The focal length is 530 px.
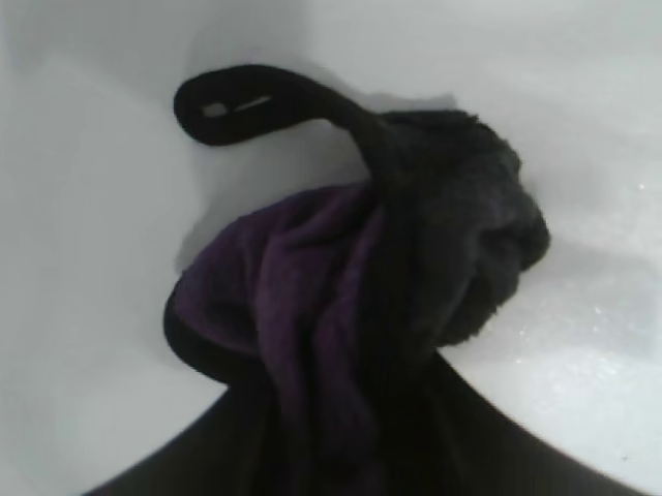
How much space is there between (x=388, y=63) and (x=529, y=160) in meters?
0.04

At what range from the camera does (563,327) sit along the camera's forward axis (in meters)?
0.13

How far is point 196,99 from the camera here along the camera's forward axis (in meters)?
0.13

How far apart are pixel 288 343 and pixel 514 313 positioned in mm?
66

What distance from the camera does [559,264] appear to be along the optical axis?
127 mm

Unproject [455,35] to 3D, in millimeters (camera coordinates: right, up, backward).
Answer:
(27, 45, -120)

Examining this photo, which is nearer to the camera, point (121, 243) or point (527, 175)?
point (527, 175)

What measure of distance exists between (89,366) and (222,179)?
0.07 m

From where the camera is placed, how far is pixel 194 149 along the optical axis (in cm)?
13.7

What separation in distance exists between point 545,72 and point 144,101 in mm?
97

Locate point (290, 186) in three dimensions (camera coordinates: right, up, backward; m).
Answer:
(-0.011, 0.012, -0.131)

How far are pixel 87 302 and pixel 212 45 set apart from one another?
0.08 metres

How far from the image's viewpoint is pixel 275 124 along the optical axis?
0.12 meters

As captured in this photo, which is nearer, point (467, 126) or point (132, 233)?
point (467, 126)

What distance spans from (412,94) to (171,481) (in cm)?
9.4

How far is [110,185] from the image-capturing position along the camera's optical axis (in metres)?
0.14

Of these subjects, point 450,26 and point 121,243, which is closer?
point 450,26

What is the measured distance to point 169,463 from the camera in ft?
0.23

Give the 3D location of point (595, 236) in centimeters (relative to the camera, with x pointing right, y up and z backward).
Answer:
(6.0, 0.0, -12.4)

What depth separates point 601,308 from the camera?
0.13 m

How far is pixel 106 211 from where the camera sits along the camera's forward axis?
14.6cm
